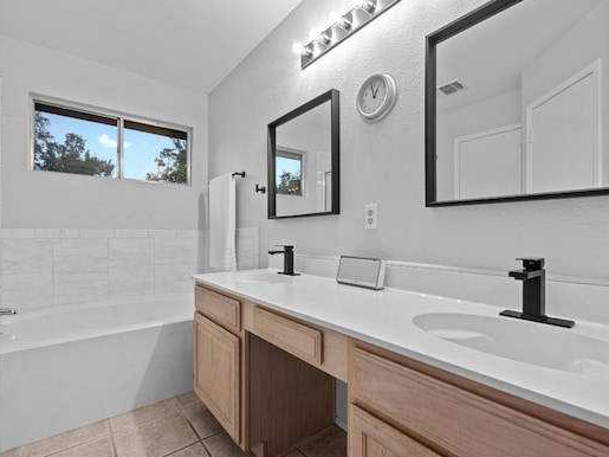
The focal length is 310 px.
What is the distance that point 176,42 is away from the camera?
7.57 feet

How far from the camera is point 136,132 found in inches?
112

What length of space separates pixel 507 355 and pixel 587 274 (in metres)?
0.31

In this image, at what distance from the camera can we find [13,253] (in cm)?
222

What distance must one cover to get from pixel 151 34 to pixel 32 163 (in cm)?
132

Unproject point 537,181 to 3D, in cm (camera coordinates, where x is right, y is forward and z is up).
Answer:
(69, 91, 14)

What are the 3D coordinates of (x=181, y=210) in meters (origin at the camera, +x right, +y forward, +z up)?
(-1.17, 2.97, 0.17)

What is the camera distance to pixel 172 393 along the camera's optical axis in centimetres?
197

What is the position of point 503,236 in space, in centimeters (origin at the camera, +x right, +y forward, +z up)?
(64, 100, -3)

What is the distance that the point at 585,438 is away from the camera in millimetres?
416

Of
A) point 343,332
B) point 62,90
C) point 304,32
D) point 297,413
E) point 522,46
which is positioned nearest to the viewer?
point 343,332

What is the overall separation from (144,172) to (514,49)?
9.32 feet

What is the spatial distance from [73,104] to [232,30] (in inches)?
56.9

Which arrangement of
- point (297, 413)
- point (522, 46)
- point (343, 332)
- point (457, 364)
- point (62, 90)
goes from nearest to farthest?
point (457, 364)
point (343, 332)
point (522, 46)
point (297, 413)
point (62, 90)

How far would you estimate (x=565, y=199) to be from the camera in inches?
34.2

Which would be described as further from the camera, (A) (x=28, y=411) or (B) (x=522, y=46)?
(A) (x=28, y=411)

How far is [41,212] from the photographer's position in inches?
92.1

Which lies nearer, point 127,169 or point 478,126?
point 478,126

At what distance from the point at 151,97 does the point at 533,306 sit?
10.3ft

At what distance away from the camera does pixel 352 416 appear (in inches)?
30.6

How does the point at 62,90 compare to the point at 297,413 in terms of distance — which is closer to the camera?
the point at 297,413

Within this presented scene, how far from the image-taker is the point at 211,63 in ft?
8.47

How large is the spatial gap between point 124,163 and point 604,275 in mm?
3147
